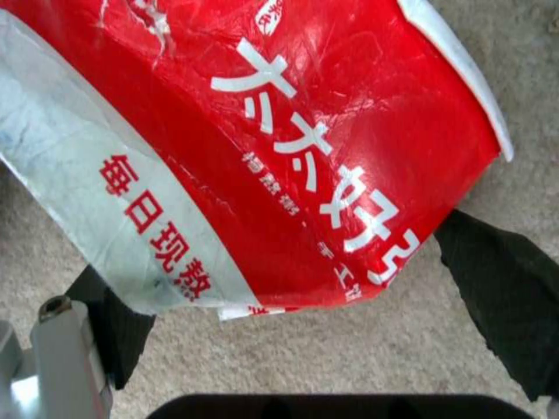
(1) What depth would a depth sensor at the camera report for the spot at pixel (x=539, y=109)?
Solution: Looks like 9.9 centimetres.
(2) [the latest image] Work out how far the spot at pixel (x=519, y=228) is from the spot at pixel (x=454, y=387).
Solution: Just about 6.2 centimetres.
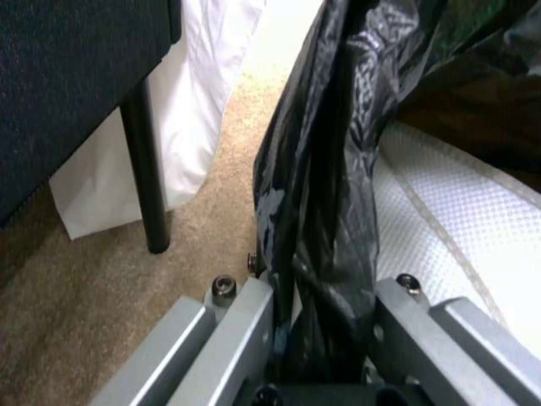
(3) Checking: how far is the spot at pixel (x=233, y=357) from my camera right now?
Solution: About 6.7 centimetres.
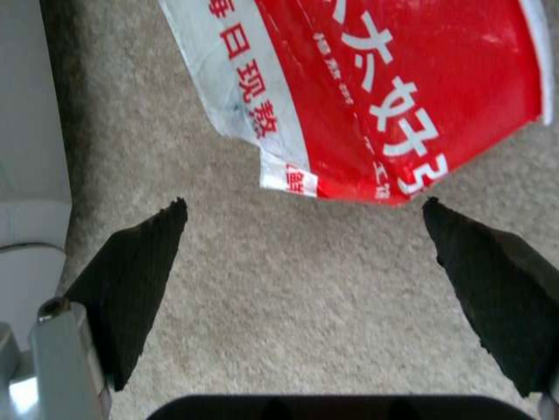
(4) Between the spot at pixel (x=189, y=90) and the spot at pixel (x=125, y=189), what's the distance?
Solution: Straight line: 7.3 centimetres.
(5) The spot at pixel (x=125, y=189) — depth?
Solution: Roughly 18.5 centimetres from the viewpoint.
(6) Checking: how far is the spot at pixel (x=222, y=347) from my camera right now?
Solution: Depth: 20.3 centimetres.
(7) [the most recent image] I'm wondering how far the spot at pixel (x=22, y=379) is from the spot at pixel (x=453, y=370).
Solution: They're about 17.9 centimetres apart.
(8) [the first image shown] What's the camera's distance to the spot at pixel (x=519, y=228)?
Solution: Approximately 11.0 centimetres.
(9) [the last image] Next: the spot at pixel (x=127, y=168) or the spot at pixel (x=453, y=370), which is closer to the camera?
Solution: Should be the spot at pixel (x=453, y=370).
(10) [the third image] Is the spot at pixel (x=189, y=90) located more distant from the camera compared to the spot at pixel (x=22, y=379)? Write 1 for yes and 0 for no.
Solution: 1
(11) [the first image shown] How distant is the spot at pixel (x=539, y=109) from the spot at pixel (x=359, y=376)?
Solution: I'd say 11.1 centimetres.
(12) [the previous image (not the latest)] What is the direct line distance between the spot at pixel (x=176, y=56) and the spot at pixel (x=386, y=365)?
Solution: It comes to 23.0 centimetres.
